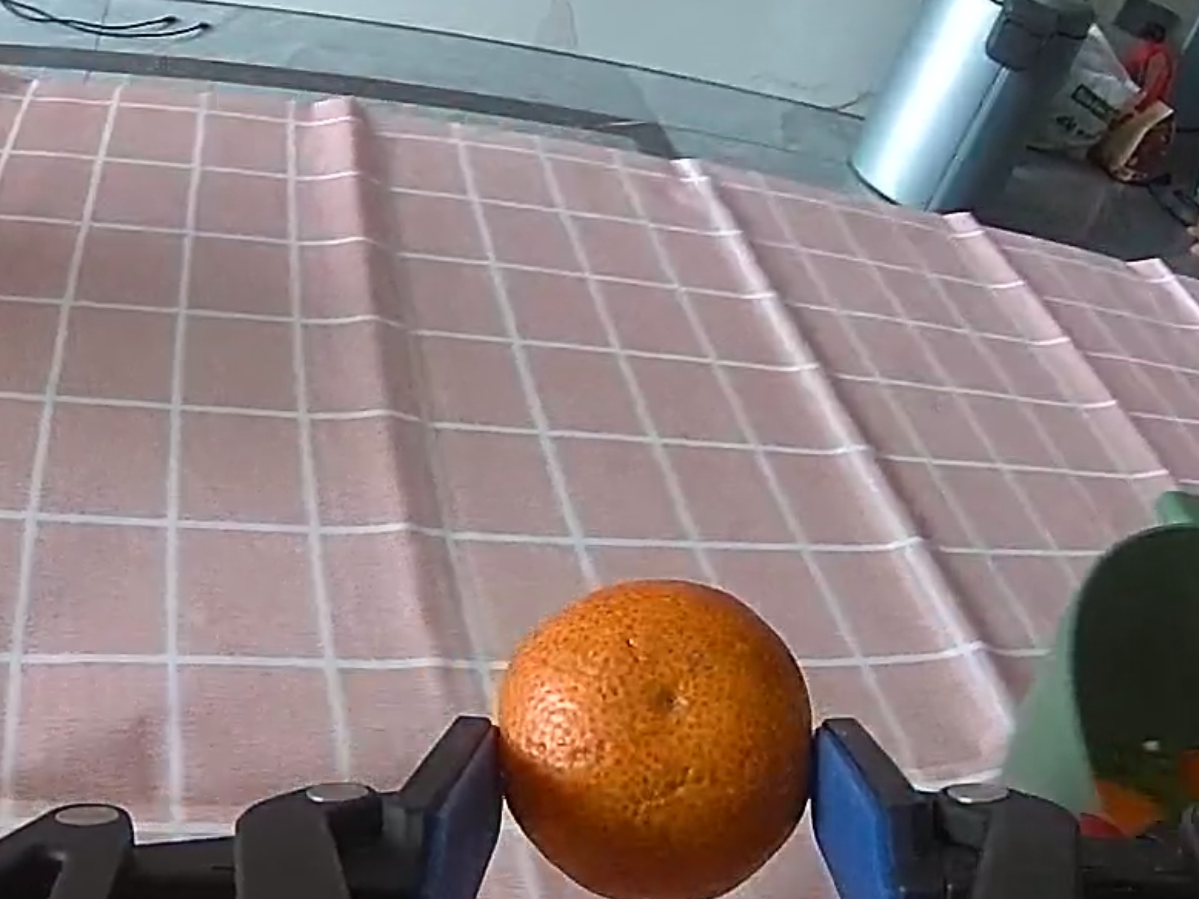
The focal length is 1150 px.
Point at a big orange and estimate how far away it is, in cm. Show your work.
Position in the image: (657, 705)
Edge pixels: (502, 743), (808, 743)
Size in pixels = 808 − 502 = 306 px
Physical size ≈ 3.8 cm
Distance from the camera = focal length × physical size / size in pixels = 1150 × 3.8 / 306 = 14.3 cm
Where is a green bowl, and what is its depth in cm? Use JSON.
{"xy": [1196, 628], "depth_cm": 31.6}
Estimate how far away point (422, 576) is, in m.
0.295
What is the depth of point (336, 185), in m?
0.420
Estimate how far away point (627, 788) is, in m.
0.132
